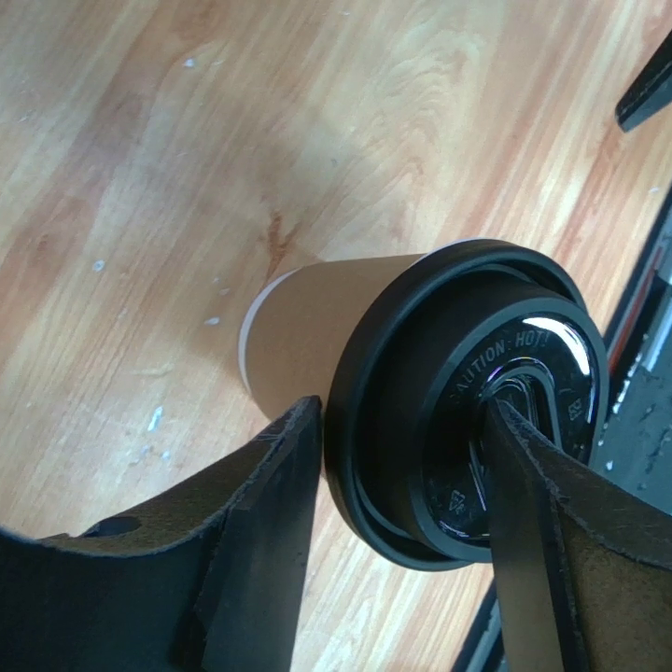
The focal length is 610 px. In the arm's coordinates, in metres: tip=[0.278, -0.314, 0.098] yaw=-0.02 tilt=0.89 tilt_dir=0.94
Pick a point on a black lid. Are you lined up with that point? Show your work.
Black lid: at (475, 332)
Spot straight below the gripper: (400, 418)
Gap right in the picture ≈ 0.006 m
Gap up in the picture ≈ 0.024 m
Picture right, in the arm's axes = (cos(yaw), sin(yaw)) = (cos(-0.02), sin(-0.02)) = (1.000, -0.020)
Picture up, in the arm's axes = (-sin(yaw), cos(yaw)) = (0.020, 1.000)
Move = gap right · picture right + gap up · picture up = 0.006 · (1.000, -0.020) + 0.024 · (0.020, 1.000) = (0.006, 0.024) m
New position = tip + move = (0.278, -0.314) + (0.006, 0.024) = (0.284, -0.290) m
Length of the move = √(0.006² + 0.024²) = 0.025 m
Lined up (within 0.02 m)? 0.025 ≥ 0.02, so no
